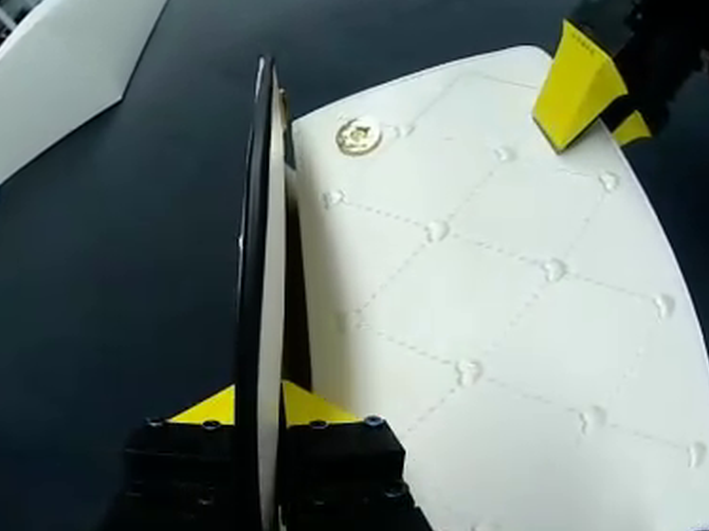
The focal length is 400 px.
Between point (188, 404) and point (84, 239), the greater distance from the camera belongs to point (84, 239).
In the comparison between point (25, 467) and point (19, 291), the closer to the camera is point (25, 467).
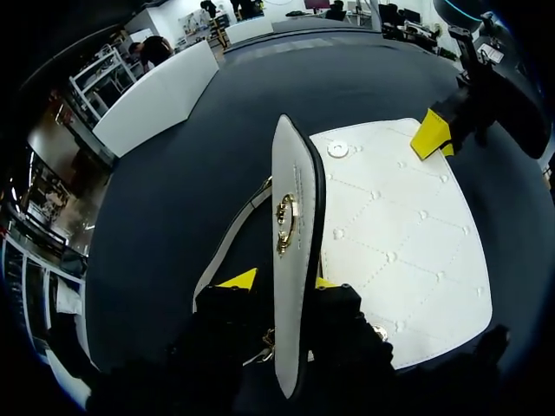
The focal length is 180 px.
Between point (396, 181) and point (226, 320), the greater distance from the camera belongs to point (396, 181).
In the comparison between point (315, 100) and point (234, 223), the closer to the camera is point (234, 223).
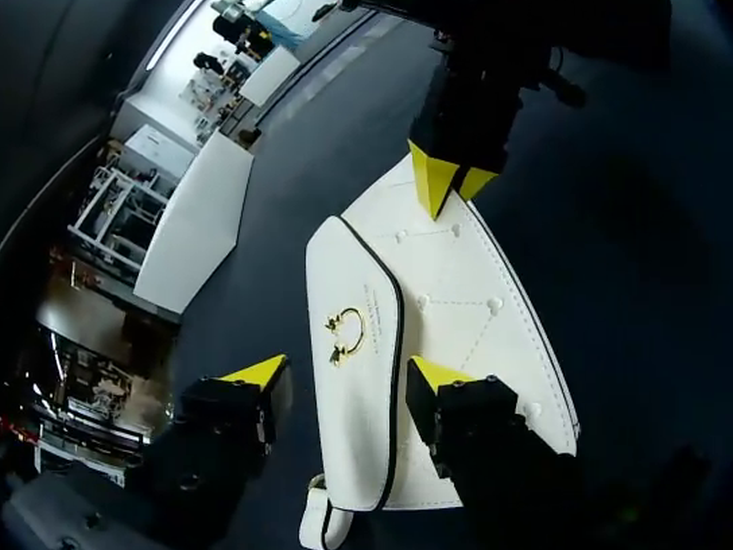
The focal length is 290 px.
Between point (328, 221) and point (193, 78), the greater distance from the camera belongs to point (193, 78).
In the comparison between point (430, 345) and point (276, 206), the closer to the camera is point (430, 345).
